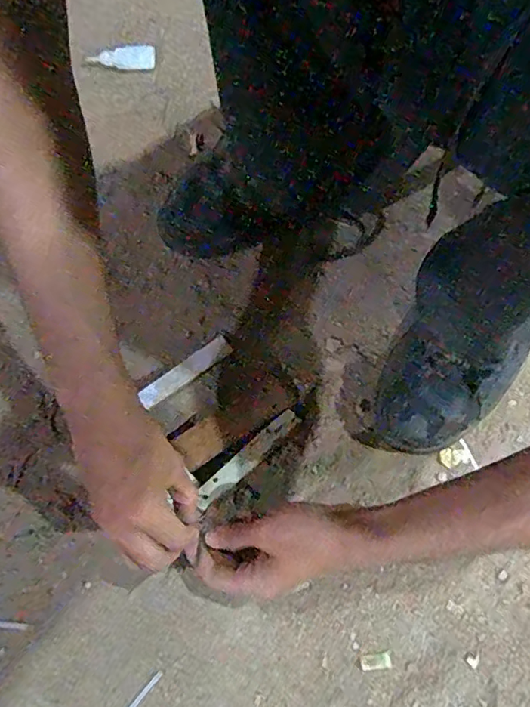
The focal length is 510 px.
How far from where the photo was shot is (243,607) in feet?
1.451

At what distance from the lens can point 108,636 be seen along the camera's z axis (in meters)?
0.435

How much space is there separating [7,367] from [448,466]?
0.439 m

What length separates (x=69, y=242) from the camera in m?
0.536

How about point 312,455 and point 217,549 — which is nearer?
point 217,549

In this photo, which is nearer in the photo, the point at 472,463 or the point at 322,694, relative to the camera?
the point at 322,694

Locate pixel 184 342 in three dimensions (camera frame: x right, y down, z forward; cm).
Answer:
(-8.0, -1.1, 50.6)

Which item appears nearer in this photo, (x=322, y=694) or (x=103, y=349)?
(x=322, y=694)

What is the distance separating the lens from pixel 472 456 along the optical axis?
479 millimetres

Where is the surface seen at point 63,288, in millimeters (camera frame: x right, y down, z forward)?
(-210, -67, 528)

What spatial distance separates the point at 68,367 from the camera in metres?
0.501

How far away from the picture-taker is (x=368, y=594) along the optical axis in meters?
0.448

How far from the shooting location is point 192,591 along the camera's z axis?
443 millimetres

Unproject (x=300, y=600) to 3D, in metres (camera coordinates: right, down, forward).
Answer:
(0.031, 0.218, 0.446)

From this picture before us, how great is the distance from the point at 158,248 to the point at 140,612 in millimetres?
343

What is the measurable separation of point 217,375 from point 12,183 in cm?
30.5

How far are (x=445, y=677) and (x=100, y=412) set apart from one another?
38.3 centimetres

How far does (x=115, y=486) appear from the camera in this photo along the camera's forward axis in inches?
18.24

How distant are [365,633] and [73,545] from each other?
26.8 centimetres

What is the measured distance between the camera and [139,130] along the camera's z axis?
584mm

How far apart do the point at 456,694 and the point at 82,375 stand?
0.437 m
